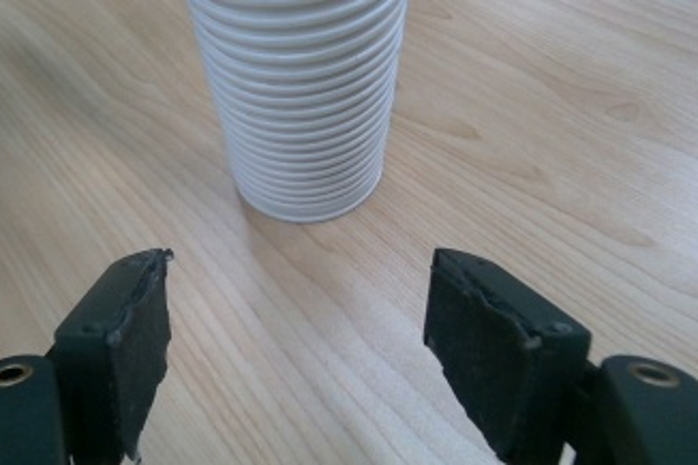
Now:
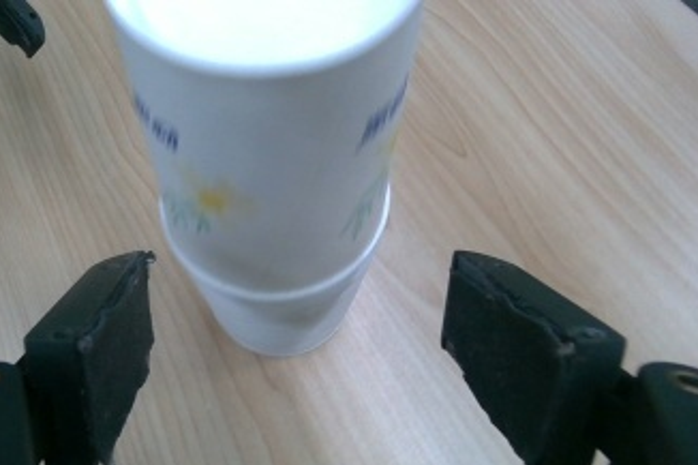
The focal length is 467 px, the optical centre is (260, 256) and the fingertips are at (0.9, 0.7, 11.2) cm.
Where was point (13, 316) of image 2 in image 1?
[25, 259]
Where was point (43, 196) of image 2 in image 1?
[37, 148]
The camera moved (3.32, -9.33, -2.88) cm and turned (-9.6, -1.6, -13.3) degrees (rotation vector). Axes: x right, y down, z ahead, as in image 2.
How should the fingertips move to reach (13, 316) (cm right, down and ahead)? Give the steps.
In image 1: (25, 259)
Lens distortion: small
Corrected for the turn = (25, 259) rotated by (9.6, 1.6, 13.3) degrees = (51, 128)
Shift in y = 128 - 316 = -188 px
Pixels from centre = 128 - 256 = -128 px
Depth = (focal length * move down - pixels from centre * move ahead) / shift = (467 * (-9.33) - (-128) * (-2.88)) / (-188) = (-4357.11 - 368.64) / (-188) = -4725.75 / (-188) = 25.1 cm
Right of the camera = (x - centre x) * depth / focal length = (13 - 260) * 25.1 / 467 = -13.3 cm
Down from the camera = (y - centre y) * depth / focal length = (316 - 256) * 25.1 / 467 = 3.2 cm
From the fingertips = (right, down, depth) - fingertips = (-13.3, 3.2, 25.1) - (0.9, 0.7, 11.2) = (-14.2, 2.5, 13.9) cm
Would closing now pinch that exact spot? no
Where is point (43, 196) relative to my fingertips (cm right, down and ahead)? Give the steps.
In image 1: (37, 148)
Lens distortion: small
Corrected for the turn = (37, 148) rotated by (9.6, 1.6, 13.3) degrees = (81, 13)
Shift in y = 13 - 196 = -183 px
Pixels from centre = 13 - 256 = -243 px
Depth = (focal length * move down - pixels from centre * move ahead) / shift = (467 * (-9.33) - (-243) * (-2.88)) / (-183) = (-4357.11 - 699.84) / (-183) = -5056.95 / (-183) = 27.6 cm
Right of the camera = (x - centre x) * depth / focal length = (43 - 260) * 27.6 / 467 = -12.8 cm
Down from the camera = (y - centre y) * depth / focal length = (196 - 256) * 27.6 / 467 = -3.5 cm
From the fingertips = (right, down, depth) - fingertips = (-12.8, -3.5, 27.6) - (0.9, 0.7, 11.2) = (-13.7, -4.2, 16.4) cm
Would closing now pinch that exact spot? no
